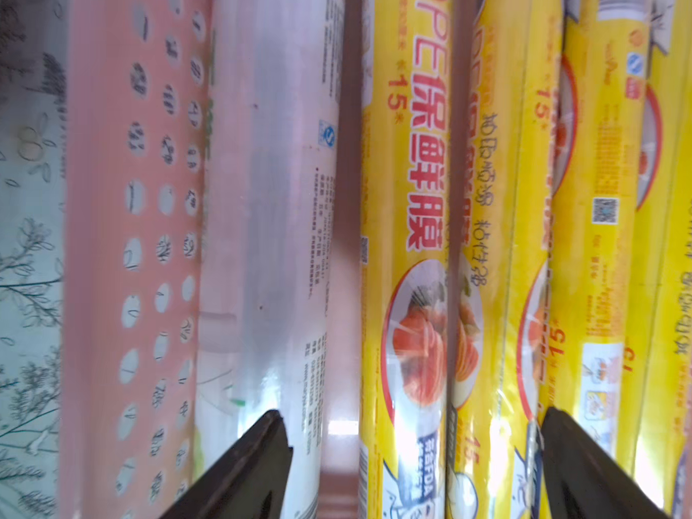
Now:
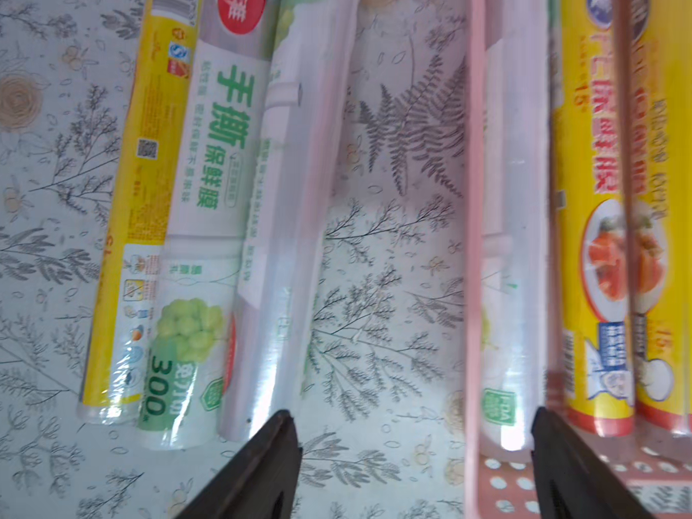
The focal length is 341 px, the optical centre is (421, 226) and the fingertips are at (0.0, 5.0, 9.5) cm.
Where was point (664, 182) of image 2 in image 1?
[487, 236]
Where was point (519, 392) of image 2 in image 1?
out of view
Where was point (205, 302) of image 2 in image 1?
out of view
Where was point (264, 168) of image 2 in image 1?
out of view
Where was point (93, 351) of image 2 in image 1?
out of view
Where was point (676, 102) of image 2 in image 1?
[513, 121]
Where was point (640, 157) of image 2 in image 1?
[467, 193]
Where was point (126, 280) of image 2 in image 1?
out of view
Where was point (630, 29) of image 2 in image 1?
[472, 5]
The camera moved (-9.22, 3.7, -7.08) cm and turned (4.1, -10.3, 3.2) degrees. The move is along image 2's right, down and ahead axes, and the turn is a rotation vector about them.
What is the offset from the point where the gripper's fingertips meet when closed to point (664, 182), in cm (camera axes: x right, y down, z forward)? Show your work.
Same point in image 1: (487, 236)
Lens distortion: small
Without the rotation = (487, 236) rotated by (-4.1, 10.3, -3.2) degrees = (555, 256)
Parallax in x = 555 − 664 = -109 px
Pixels from centre = 555 − 421 = 134 px
Depth = (focal length × move right − pixels from centre × move ahead) / parallax = (341 × (-9.22) − 134 × (-7.08)) / (-109) = (-3144.02 − (-948.72)) / (-109) = -2195.3 / (-109) = 20.1 cm
Right of the camera ≈ 14.4 cm
Down from the camera ≈ -2.4 cm
From the fingertips = (right, down, depth) − fingertips = (14.4, -2.4, 20.1) − (0.0, 5.0, 9.5) = (14.4, -7.4, 10.6) cm
Between the fingers? no
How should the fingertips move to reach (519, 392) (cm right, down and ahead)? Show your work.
Same point in image 1: out of view, so can't triangulate
Estimated depth ≈ 19.4 cm
Right of the camera ≈ 5.6 cm
Down from the camera ≈ 8.9 cm
From the fingertips = (right, down, depth) − fingertips = (5.6, 8.9, 19.4) − (0.0, 5.0, 9.5) = (5.6, 3.9, 9.9) cm
Between the fingers? no
